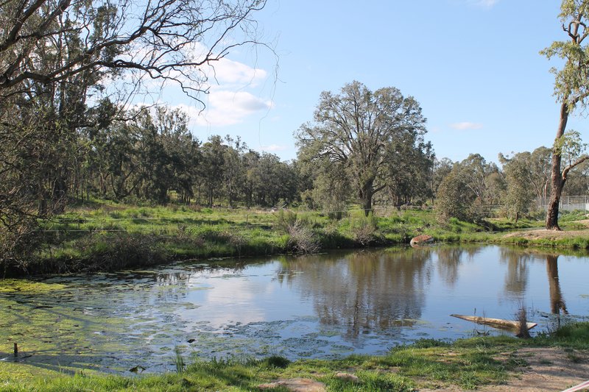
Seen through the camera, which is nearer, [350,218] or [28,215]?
[28,215]

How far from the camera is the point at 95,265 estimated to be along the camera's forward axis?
17.8m

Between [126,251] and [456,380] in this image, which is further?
[126,251]

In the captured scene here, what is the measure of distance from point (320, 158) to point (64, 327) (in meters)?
30.7

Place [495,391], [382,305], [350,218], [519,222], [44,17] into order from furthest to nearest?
1. [519,222]
2. [350,218]
3. [382,305]
4. [44,17]
5. [495,391]

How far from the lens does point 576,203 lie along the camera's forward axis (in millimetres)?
58938

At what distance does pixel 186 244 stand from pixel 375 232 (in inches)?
545

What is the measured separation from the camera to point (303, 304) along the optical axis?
13.2m

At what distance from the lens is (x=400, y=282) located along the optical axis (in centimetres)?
1692

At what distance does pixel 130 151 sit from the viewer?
152 feet

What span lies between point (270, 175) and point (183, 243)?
1764 inches

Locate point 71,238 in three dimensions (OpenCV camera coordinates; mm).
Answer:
(-9312, 1780, 18797)

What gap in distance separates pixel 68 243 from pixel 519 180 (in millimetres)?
38772

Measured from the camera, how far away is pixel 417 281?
17328 millimetres

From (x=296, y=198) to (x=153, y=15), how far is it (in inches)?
2514

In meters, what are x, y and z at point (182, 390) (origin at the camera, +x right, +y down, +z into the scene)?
(-1.30, 2.25, 5.23)

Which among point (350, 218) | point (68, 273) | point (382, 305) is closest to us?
point (382, 305)

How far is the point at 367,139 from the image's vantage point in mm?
39031

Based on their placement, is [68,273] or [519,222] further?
[519,222]

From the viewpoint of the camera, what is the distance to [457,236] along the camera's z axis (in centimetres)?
3375

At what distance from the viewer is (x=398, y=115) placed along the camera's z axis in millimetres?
39312

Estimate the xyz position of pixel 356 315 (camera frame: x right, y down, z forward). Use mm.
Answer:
(1617, 3101, 11727)

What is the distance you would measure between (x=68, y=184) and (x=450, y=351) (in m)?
11.2
